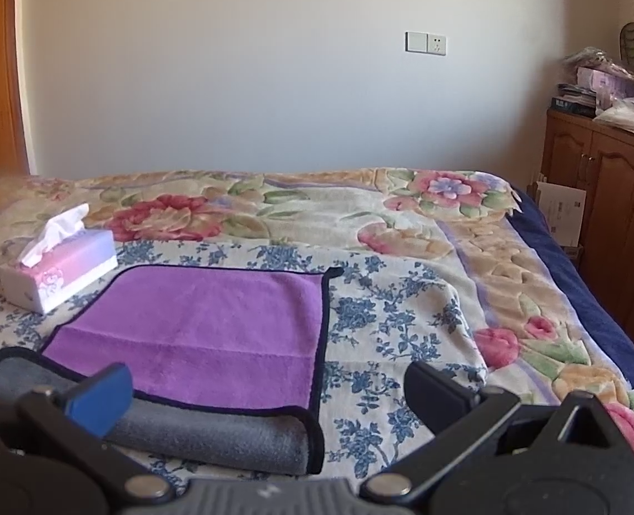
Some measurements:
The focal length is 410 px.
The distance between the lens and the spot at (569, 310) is 52 cm.
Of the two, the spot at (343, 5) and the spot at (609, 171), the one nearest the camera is the spot at (609, 171).
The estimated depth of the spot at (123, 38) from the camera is 150 cm.
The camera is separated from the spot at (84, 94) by 161 cm.
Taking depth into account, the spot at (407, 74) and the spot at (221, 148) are 86 cm apart.
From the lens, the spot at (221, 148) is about 172 cm away.
